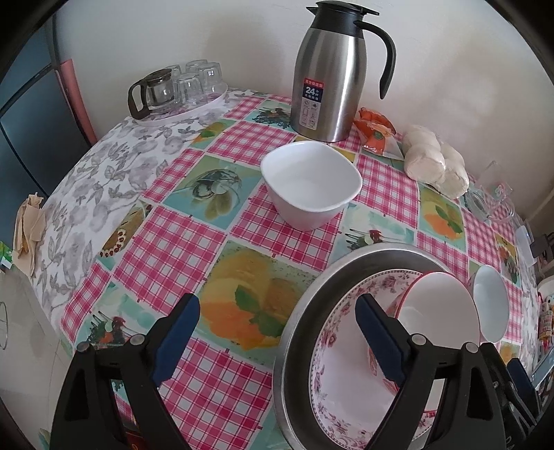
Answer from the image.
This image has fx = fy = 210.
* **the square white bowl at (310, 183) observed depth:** 30.0 centimetres
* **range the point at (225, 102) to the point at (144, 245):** 40.9 centimetres
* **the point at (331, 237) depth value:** 26.5 centimetres
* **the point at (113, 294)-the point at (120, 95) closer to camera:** the point at (113, 294)
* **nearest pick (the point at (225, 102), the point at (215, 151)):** the point at (215, 151)
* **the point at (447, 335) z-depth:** 15.9 centimetres
